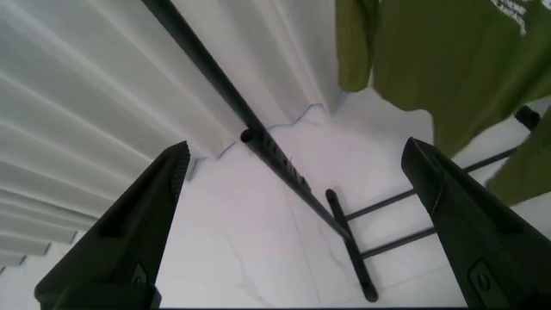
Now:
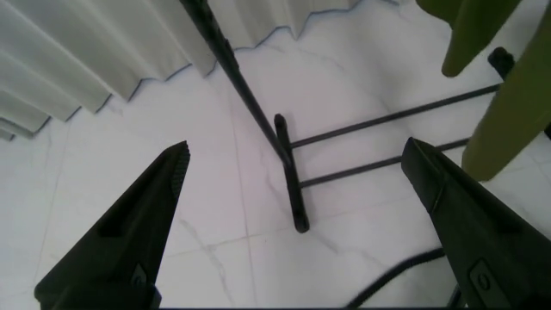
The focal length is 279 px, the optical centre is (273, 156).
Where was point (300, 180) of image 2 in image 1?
[361, 251]
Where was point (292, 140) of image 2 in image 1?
[346, 213]
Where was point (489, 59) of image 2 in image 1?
[516, 116]
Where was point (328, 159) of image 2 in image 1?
[382, 228]
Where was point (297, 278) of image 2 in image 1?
out of view
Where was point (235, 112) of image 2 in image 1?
[287, 188]
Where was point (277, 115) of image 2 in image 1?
[328, 190]
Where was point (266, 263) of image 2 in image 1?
out of view
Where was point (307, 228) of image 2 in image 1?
[377, 297]
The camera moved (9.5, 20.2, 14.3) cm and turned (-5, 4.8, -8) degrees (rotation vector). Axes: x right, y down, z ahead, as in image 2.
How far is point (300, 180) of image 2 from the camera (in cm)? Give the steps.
Match in image 1: (361, 251)
Lens distortion: small
Corrected for the turn = (361, 251) rotated by (5, -4.8, 8) degrees = (322, 232)
Parallax in y = 232 - 180 = 52 px
Pixels from centre = 232 - 156 = 76 px
Depth = (focal length * move down - pixels from centre * move ahead) / parallax = (279 * 20.2 - 76 * 14.3) / 52 = (5635.8 - 1086.8) / 52 = 4549 / 52 = 87.5 cm
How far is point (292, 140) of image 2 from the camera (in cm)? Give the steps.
Match in image 1: (346, 213)
Lens distortion: small
Corrected for the turn = (346, 213) rotated by (5, -4.8, 8) degrees = (314, 195)
Parallax in y = 195 - 140 = 55 px
Pixels from centre = 195 - 156 = 39 px
Depth = (focal length * move down - pixels from centre * move ahead) / parallax = (279 * 20.2 - 39 * 14.3) / 55 = (5635.8 - 557.7) / 55 = 5078.1 / 55 = 92.3 cm
